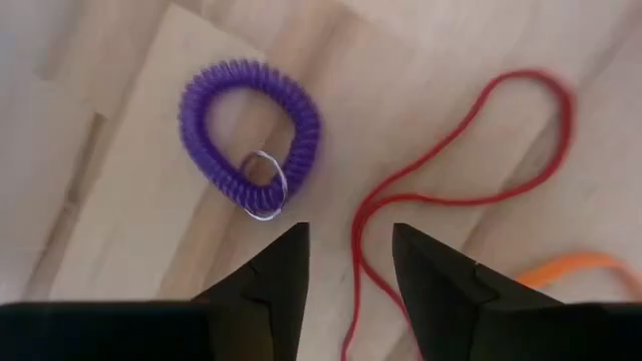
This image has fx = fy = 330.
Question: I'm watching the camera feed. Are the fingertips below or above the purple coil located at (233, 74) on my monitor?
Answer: below

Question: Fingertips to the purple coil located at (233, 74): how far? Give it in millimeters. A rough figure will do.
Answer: 71 mm

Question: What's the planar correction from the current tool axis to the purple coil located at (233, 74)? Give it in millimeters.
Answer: 42 mm to the left and 52 mm up

